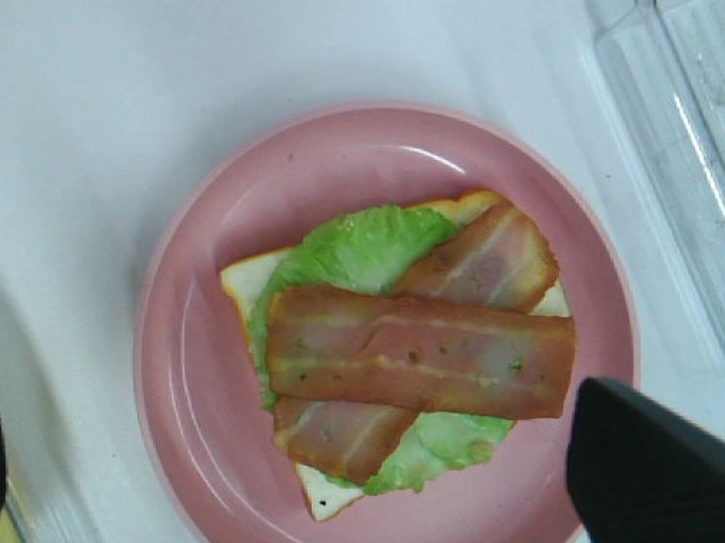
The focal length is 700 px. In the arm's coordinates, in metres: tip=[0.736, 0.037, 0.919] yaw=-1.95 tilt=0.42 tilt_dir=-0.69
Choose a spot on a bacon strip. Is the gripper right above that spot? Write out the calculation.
Bacon strip: at (413, 353)
Where the gripper would land: (217, 335)
Error right in the picture ~ 0.076 m
Error up in the picture ~ -0.003 m
Picture right, in the arm's axes = (cos(yaw), sin(yaw)) = (cos(-1.95), sin(-1.95)) = (-0.370, -0.929)
Picture up, in the arm's axes = (-sin(yaw), cos(yaw)) = (0.929, -0.370)
Move = error right * picture right + error up * picture up = 0.076 * (-0.370, -0.929) + (-0.003) * (0.929, -0.370) = (-0.031, -0.069) m
Target = tip + move = (0.736, 0.037) + (-0.031, -0.069) = (0.705, -0.032) m
Length of the move = sqrt((-0.031)**2 + (-0.069)**2) = 0.076 m
Lined up (within 0.02 m)? 0.076 >= 0.02, so no
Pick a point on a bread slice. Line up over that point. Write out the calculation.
Bread slice: at (246, 277)
Where the gripper would land: (217, 335)
Error right in the picture ~ 0.009 m
Error up in the picture ~ 0.025 m
Picture right, in the arm's axes = (cos(yaw), sin(yaw)) = (cos(-1.95), sin(-1.95)) = (-0.370, -0.929)
Picture up, in the arm's axes = (-sin(yaw), cos(yaw)) = (0.929, -0.370)
Move = error right * picture right + error up * picture up = 0.009 * (-0.370, -0.929) + 0.025 * (0.929, -0.370) = (0.020, -0.018) m
Target = tip + move = (0.736, 0.037) + (0.020, -0.018) = (0.756, 0.019) m
Length of the move = sqrt(0.020**2 + (-0.018)**2) = 0.027 m
Already lined up (within 0.02 m)? 0.027 >= 0.02, so no
